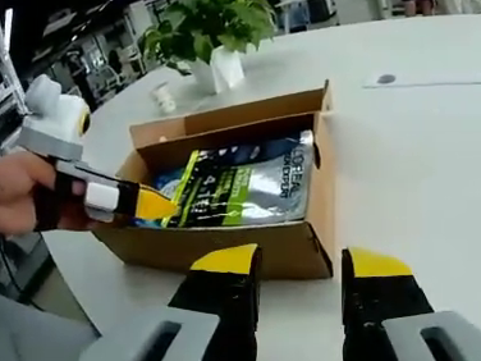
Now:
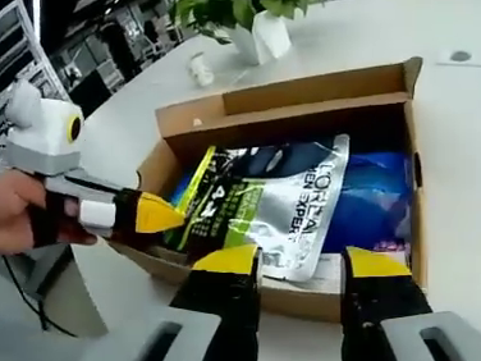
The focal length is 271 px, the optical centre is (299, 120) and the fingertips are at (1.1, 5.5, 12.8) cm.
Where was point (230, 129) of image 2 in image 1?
[191, 140]
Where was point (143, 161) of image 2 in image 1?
[120, 168]
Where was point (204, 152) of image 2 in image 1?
[189, 153]
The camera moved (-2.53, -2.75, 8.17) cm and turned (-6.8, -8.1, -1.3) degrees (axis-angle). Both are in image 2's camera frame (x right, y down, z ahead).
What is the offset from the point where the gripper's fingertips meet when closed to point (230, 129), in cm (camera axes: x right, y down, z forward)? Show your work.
Match in image 1: (191, 140)
Lens distortion: small
With the camera's turn undone = (191, 140) rotated by (6.8, 8.1, 1.3) degrees = (233, 106)
Disparity in y = 106 - 129 = -23 px
Pixels from centre = 106 - 120 = -14 px
Depth = (focal length · move down - pixels from centre · move ahead) / disparity = (271 · (-2.75) - (-14) · 8.17) / (-23) = (-745.25 - (-114.38)) / (-23) = -630.87 / (-23) = 27.4 cm
Right of the camera = (x - centre x) · depth / focal length = (230 - 299) · 27.4 / 271 = -7.0 cm
Down from the camera = (y - centre y) · depth / focal length = (129 - 120) · 27.4 / 271 = 0.9 cm
Offset = (right, down, depth) - fingertips = (-7.0, 0.9, 27.4) - (1.1, 5.5, 12.8) = (-8.1, -4.6, 14.6) cm
Would closing now pinch that exact spot? no
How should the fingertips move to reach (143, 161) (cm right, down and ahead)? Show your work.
Match in image 1: (120, 168)
Lens distortion: too large to triangulate
Depth by eye ≈ 28.3 cm
Right of the camera ≈ -18.7 cm
Down from the camera ≈ 4.9 cm
Offset = (right, down, depth) - fingertips = (-18.7, 4.9, 28.3) - (1.1, 5.5, 12.8) = (-19.8, -0.6, 15.5) cm
Would closing now pinch that exact spot? no
